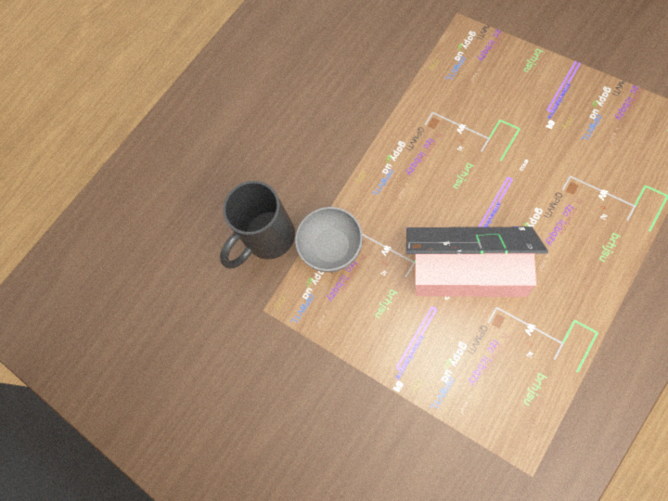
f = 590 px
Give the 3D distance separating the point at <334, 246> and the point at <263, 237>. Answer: 0.10 m.
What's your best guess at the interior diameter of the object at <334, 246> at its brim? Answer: 0.08 m.
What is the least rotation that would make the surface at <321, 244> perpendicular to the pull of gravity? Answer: 0°.
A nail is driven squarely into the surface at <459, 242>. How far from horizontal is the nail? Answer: 37°.
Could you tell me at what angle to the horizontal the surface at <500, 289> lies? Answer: 89°.
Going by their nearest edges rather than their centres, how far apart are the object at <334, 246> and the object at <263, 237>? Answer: 0.01 m.
